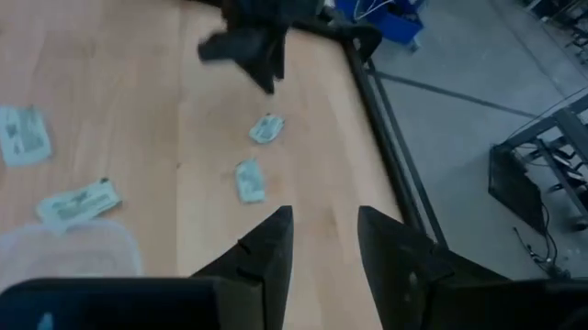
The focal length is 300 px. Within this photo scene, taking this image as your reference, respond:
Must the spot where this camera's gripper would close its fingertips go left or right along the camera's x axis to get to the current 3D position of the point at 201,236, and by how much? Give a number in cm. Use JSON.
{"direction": "left", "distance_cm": 10.5}

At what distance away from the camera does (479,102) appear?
290.4 cm

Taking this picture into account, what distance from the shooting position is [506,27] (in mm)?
4577

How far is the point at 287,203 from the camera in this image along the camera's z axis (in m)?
0.360

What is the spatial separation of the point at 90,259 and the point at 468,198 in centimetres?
226.2

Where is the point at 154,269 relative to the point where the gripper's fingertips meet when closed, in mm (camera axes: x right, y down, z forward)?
(-137, 74, 156)

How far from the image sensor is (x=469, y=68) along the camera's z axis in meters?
3.177

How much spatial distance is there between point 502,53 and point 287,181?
4661 mm

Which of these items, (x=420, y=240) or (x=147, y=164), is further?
(x=147, y=164)

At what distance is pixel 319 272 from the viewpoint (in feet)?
1.093

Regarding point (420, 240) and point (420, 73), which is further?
point (420, 73)

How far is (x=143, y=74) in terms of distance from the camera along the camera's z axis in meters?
0.361

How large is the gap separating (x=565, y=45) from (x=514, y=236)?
485.1 cm

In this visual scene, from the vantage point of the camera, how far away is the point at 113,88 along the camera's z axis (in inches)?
13.19

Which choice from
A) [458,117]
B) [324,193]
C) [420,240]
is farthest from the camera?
[458,117]

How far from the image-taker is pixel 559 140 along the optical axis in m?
2.384

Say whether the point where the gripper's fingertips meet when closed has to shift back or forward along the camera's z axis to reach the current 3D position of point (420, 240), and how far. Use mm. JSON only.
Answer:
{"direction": "back", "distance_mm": 33}

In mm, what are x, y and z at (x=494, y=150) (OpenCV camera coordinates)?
(1706, -141, 2524)

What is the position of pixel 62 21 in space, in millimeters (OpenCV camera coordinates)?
(-277, -173, 348)

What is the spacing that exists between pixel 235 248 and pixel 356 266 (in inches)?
12.48

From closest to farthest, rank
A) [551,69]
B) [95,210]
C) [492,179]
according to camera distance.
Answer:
1. [95,210]
2. [492,179]
3. [551,69]

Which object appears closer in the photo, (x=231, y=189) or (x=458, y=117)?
(x=231, y=189)

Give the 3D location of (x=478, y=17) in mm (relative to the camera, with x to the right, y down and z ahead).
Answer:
(2613, -2141, 4207)

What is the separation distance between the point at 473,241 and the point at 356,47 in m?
1.748

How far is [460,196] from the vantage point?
201.5cm

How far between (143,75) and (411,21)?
107.04 inches

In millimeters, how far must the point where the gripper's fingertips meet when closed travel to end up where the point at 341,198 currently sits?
296
